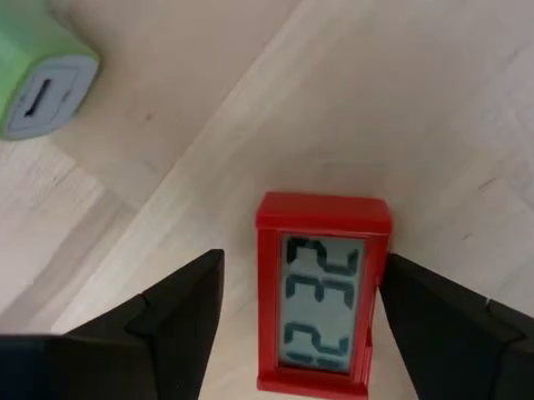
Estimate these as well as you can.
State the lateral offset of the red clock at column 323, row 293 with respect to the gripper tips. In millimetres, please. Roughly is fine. Right by 6 millimetres.
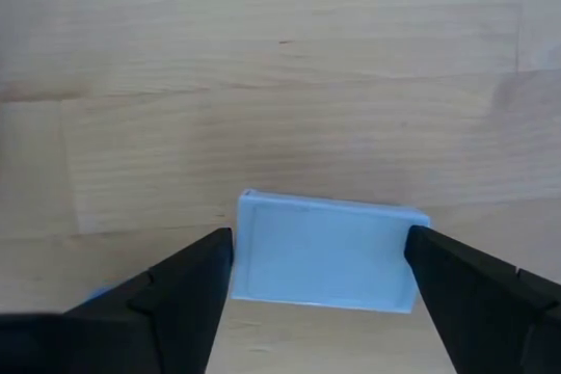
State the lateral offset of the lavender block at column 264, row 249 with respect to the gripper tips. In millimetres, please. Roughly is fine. Left by 20 millimetres.
